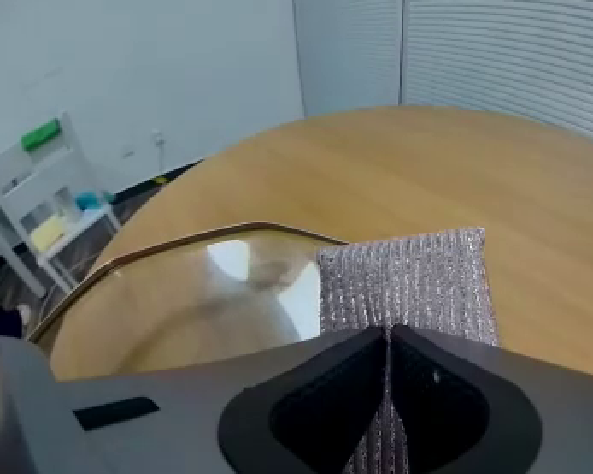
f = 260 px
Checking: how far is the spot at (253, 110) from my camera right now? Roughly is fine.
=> 187 cm
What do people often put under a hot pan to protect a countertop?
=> A trivet
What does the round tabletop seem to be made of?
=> It seems to be made of wood or a wood-look material.
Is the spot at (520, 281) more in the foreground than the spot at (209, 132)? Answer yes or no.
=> yes
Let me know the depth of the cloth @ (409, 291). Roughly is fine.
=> 11 cm
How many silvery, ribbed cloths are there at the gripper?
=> Just one
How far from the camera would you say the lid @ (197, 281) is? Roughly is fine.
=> 26 cm
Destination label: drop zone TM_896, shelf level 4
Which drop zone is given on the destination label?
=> The drop zone is TM_896.
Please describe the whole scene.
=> A gripper is holding a silvery, ribbed cloth over a round, light brown table, next to a clear, curved item with a metal rim. In the background there is a pale wall, slatted blinds and a white chair with a few colored items on it.
